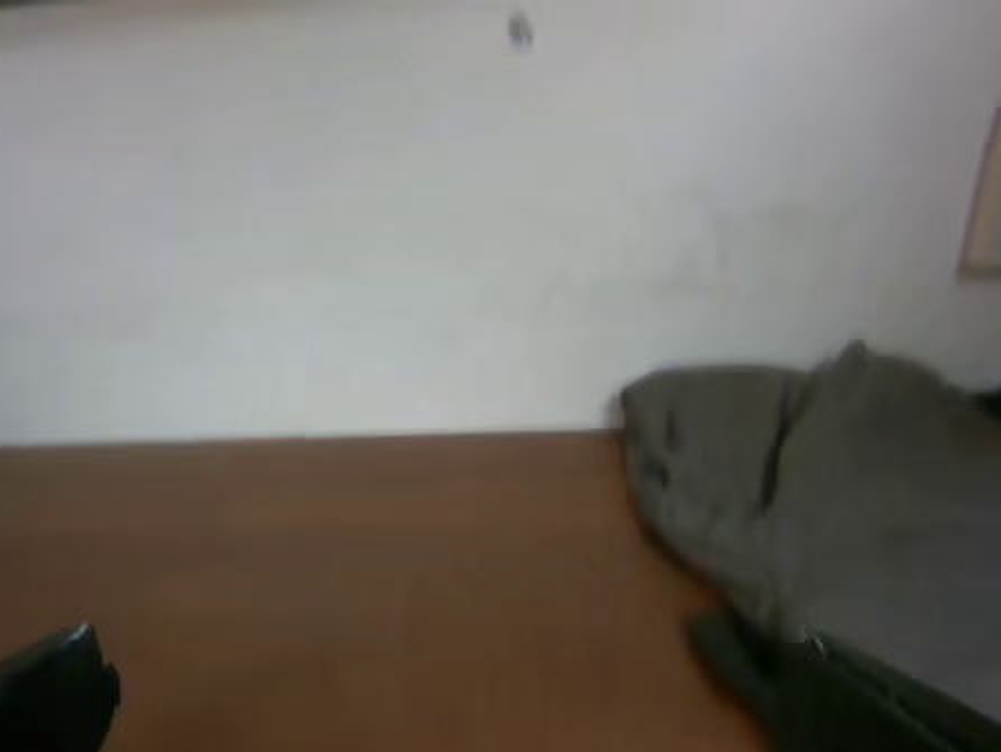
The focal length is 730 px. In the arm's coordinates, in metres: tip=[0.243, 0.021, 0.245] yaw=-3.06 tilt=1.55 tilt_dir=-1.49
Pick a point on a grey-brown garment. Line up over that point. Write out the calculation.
Grey-brown garment: at (881, 523)
Spot straight below the gripper: below the picture
Gap right in the picture ≈ 0.242 m
Gap up in the picture ≈ 0.283 m
Picture right, in the arm's axes = (cos(yaw), sin(yaw)) = (cos(-3.06), sin(-3.06)) = (-0.997, -0.082)
Picture up, in the arm's axes = (-sin(yaw), cos(yaw)) = (0.082, -0.997)
Move = gap right × picture right + gap up × picture up = 0.242 × (-0.997, -0.082) + 0.283 × (0.082, -0.997) = (-0.218, -0.302) m
New position = tip + move = (0.243, 0.021) + (-0.218, -0.302) = (0.025, -0.281) m
Distance to move = √((-0.218)² + (-0.302)²) = 0.372 m
Lined up before moving (within 0.02 m)? 0.372 ≥ 0.02, so no
